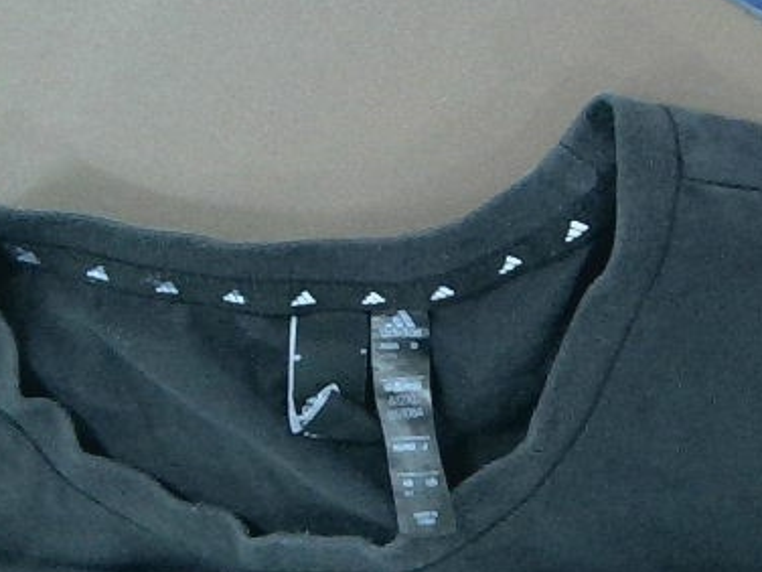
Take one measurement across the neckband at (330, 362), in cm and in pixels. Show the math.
Physical size ≈ 18.0 cm
Endpoints: (9, 418), (637, 310)
Size in the image = √((637 - 9)² + (418 - 310)²) = 637 px
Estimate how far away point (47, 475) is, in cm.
27.8
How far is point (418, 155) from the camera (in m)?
0.256
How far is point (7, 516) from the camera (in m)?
0.282
